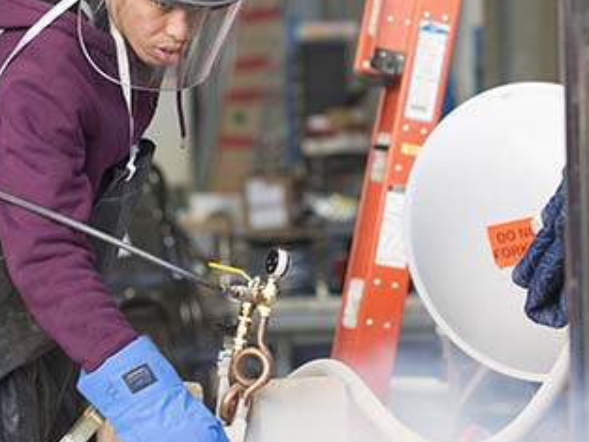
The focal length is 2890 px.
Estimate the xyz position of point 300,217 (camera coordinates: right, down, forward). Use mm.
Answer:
(30, -20, 15425)

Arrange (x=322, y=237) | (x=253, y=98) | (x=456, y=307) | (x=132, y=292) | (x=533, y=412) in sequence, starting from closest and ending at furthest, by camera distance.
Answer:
(x=533, y=412) → (x=456, y=307) → (x=132, y=292) → (x=322, y=237) → (x=253, y=98)

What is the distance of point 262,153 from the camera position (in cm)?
1981

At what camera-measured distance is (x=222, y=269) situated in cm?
467

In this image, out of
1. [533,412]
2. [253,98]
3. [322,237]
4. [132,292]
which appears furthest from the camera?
[253,98]

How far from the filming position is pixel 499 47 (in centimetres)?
1476

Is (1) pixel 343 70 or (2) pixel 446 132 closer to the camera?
(2) pixel 446 132

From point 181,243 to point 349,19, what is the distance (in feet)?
42.0

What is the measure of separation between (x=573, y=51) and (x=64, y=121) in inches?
74.8

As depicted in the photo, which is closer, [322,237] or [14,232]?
[14,232]

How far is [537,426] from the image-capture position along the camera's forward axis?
4425 mm

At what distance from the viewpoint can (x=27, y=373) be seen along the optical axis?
500 centimetres

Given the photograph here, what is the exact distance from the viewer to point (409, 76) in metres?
6.63

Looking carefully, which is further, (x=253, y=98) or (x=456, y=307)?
(x=253, y=98)

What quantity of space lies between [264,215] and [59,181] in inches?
419

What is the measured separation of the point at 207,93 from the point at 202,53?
1472 centimetres

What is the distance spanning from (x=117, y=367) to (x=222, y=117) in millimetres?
15023

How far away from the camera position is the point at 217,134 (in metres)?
19.3

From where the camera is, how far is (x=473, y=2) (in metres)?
19.6

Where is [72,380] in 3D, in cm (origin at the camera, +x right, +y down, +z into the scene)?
(-40, 29, 530)

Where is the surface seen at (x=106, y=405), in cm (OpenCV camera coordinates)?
(-28, 28, 434)

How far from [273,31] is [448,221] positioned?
1509 cm

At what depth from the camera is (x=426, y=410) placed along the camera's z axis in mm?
6320
